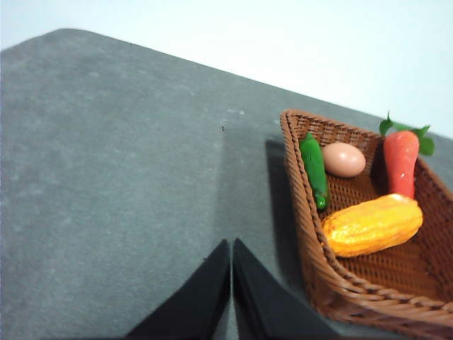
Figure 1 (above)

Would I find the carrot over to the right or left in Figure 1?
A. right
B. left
A
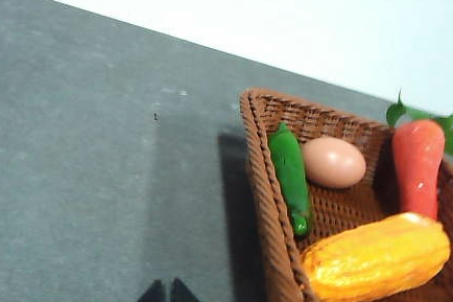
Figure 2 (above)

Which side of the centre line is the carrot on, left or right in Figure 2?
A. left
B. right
B
